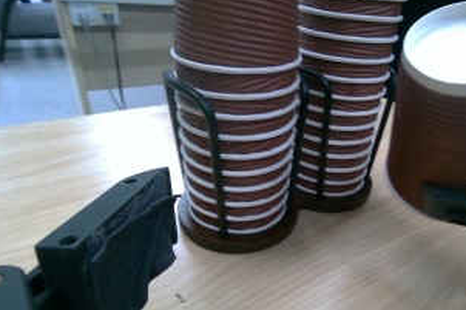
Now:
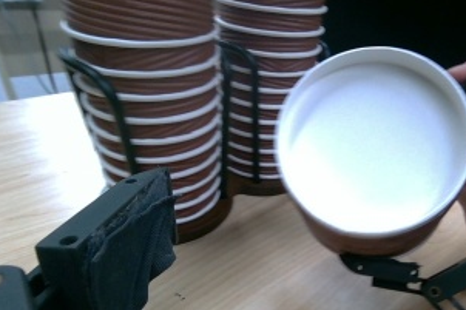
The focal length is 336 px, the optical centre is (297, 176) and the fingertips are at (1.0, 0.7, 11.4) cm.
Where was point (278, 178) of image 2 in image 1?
[340, 195]
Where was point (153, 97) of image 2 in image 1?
[243, 117]
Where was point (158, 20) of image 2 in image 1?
[254, 50]
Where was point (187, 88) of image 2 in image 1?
[272, 110]
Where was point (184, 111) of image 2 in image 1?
[267, 130]
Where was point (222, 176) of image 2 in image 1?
[290, 192]
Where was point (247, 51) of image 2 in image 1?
[323, 76]
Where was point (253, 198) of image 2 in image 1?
[316, 213]
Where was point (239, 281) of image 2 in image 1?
[305, 292]
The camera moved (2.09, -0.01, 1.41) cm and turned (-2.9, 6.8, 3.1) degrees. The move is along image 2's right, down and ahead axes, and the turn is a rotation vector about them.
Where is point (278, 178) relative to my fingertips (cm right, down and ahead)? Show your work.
Match in image 1: (340, 195)
Lens distortion: small
Corrected for the turn = (340, 195) rotated by (2.9, -6.8, -3.1) degrees = (300, 177)
Shift in x = 300 - 278 = 22 px
Pixels from centre = 300 - 297 = 3 px
Depth = (focal length * move right - pixels from centre * move ahead) / shift = (336 * 2.09 - 3 * 1.41) / 22 = (702.24 - 4.23) / 22 = 698.01 / 22 = 31.7 cm
Right of the camera = (x - centre x) * depth / focal length = (278 - 297) * 31.7 / 336 = -1.8 cm
Down from the camera = (y - centre y) * depth / focal length = (178 - 176) * 31.7 / 336 = 0.2 cm
Offset = (right, down, depth) - fingertips = (-1.8, 0.2, 31.7) - (1.0, 0.7, 11.4) = (-2.8, -0.5, 20.3) cm
Is that point where the fingertips would close? no
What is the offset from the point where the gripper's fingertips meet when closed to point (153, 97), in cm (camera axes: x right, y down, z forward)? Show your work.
Match in image 1: (243, 117)
Lens distortion: small
Corrected for the turn = (243, 117) rotated by (2.9, -6.8, -3.1) degrees = (197, 102)
Shift in x = 197 - 153 = 44 px
Pixels from centre = 197 - 297 = -100 px
Depth = (focal length * move right - pixels from centre * move ahead) / shift = (336 * 2.09 - (-100) * 1.41) / 44 = (702.24 - (-141)) / 44 = 843.24 / 44 = 19.2 cm
Right of the camera = (x - centre x) * depth / focal length = (153 - 297) * 19.2 / 336 = -8.2 cm
Down from the camera = (y - centre y) * depth / focal length = (97 - 176) * 19.2 / 336 = -4.5 cm
Offset = (right, down, depth) - fingertips = (-8.2, -4.5, 19.2) - (1.0, 0.7, 11.4) = (-9.2, -5.2, 7.8) cm
Is that point where the fingertips would close? no
